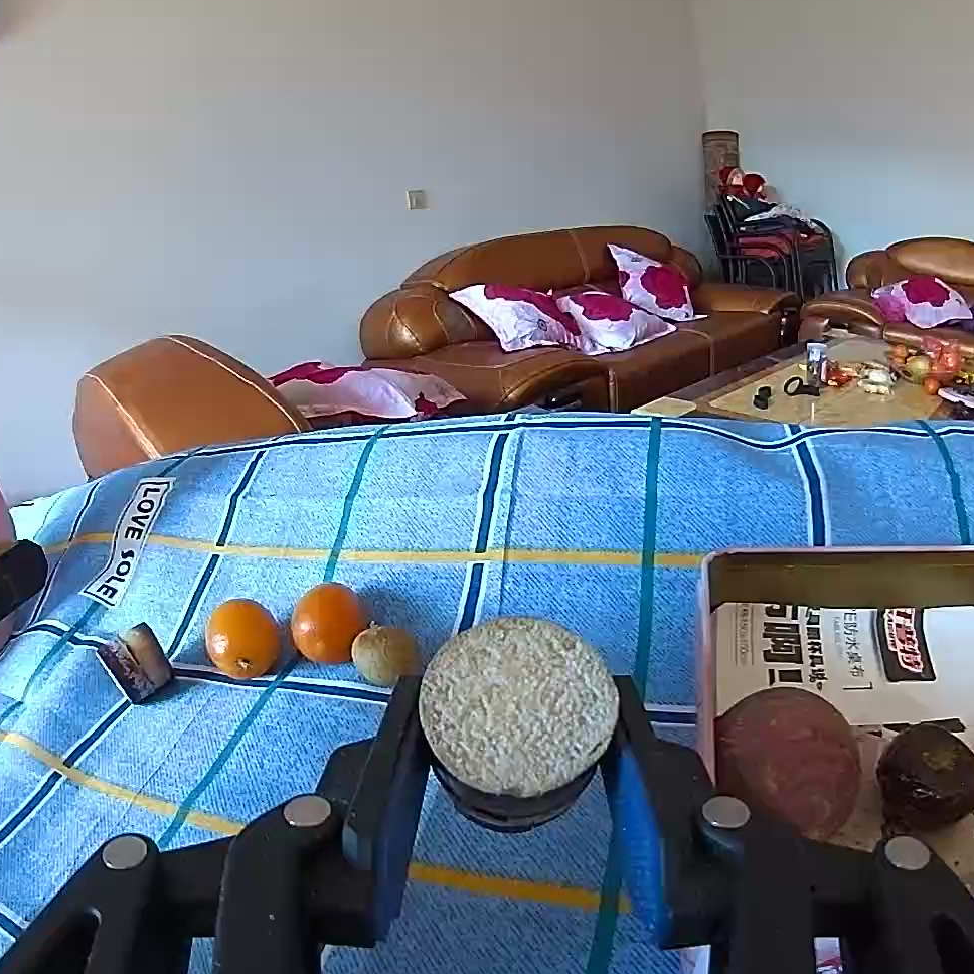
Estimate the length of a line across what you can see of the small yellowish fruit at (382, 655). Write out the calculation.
Physical span ~ 2.7 cm
Edge pixels: (357, 670), (414, 637)
Span in pixels = sqrt((414 - 357)**2 + (670 - 637)**2) = 66 px
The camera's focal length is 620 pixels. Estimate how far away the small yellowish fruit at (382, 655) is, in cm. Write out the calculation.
Depth = focal length * physical span / span in pixels = 620 * 2.7 / 66 = 25.4 cm
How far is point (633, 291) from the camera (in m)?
2.70
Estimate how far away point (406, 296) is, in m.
2.33
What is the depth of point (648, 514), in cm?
28.0
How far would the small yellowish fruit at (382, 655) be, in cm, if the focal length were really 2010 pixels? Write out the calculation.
Depth = focal length * physical span / span in pixels = 2010 * 2.7 / 66 = 82.2 cm
